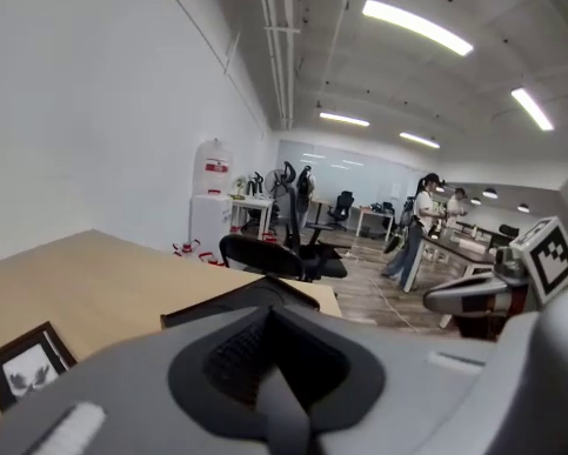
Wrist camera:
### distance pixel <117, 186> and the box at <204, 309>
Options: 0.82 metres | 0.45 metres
0.82 metres

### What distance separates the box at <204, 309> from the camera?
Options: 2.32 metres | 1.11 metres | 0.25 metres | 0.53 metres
0.25 metres

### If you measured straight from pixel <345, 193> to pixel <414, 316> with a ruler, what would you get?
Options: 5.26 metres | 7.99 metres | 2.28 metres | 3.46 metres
3.46 metres

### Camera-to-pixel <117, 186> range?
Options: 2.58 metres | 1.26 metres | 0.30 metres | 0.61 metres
0.61 metres

